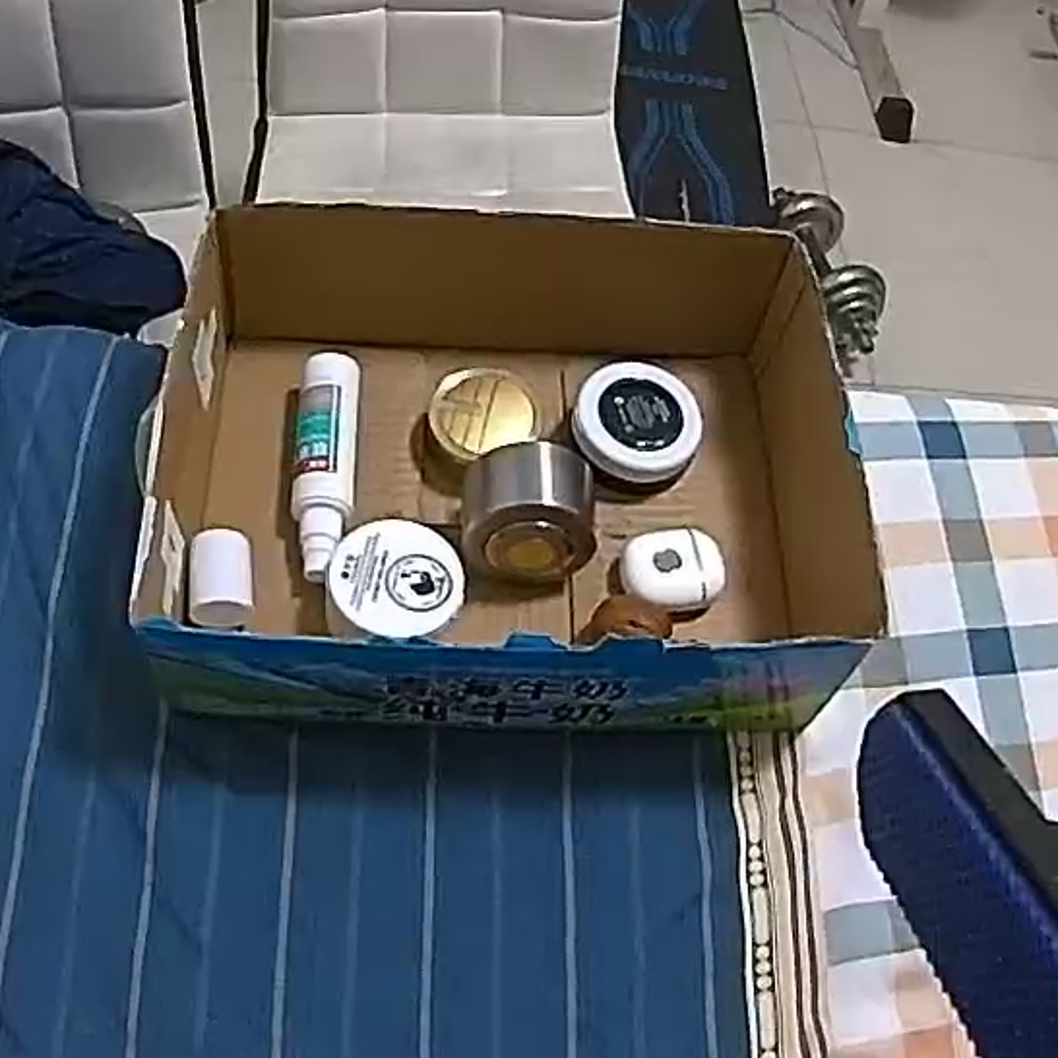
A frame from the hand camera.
(1) To list the white round lid ahead of the small white cylinder at pixel (223,576) when naming things across the image from one edge to the other, which edge, right or left, do you begin at?
A: left B: right
Solution: B: right
(2) Scanning the image right to left, which of the white round lid or the black-topped jar would the arm reach last?
A: the white round lid B: the black-topped jar
Solution: A: the white round lid
(3) If the black-topped jar and the white tube were swept leftward together in the camera's view, which of the white tube or the black-topped jar would be at the back, liable to be bumped from behind?
A: the black-topped jar B: the white tube
Solution: A: the black-topped jar
(4) Between saying the open cardboard box at pixel (834,405) is on the photo's right and saying it is on the photo's left, which is the mistake, the second or the first?
A: the first B: the second
Solution: B: the second
